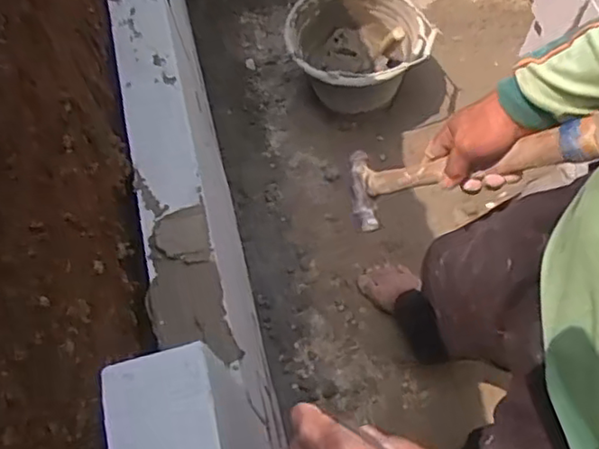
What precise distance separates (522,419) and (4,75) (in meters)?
0.486

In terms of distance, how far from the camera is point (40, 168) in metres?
0.528

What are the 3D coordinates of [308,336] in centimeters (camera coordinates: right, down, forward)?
(2.1, 22.1, 127.1)

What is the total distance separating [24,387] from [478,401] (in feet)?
3.139

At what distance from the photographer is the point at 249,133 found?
1.466 m

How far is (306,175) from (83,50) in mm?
761

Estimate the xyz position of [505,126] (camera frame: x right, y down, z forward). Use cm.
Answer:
(18.9, -8.9, 56.4)

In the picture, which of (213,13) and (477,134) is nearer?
(477,134)

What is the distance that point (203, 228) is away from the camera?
71.9 cm

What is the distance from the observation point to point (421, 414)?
120.2 cm

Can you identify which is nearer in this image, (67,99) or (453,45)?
(67,99)

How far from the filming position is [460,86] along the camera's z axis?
146.9 centimetres

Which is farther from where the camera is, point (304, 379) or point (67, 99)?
point (304, 379)

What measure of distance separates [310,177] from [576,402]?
107.7 cm

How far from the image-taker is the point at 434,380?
4.010 ft

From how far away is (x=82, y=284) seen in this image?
1.867ft

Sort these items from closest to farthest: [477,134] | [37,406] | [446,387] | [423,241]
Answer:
[37,406], [477,134], [446,387], [423,241]

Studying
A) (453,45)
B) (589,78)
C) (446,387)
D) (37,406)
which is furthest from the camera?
(453,45)

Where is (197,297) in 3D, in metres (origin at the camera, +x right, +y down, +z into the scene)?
(-0.105, 0.076, 0.676)

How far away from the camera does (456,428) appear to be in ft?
3.878

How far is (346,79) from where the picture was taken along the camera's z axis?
1295 millimetres

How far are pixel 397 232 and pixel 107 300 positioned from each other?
827mm

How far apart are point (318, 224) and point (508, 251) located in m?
0.792
